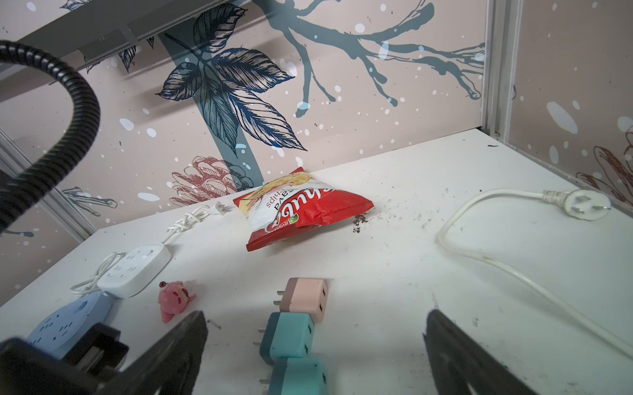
Q1. Which side edge of the image is the blue socket block at (286,342) not nearer to than the pink pig at (174,298), right or left?
1. right
2. left
A1. 2

Q2. If the blue socket block at (286,342) and the pink pig at (174,298) traded places, would the pink pig at (174,298) end up to the right or left of the blue socket block at (286,342)?
1. left
2. right
A2. 2

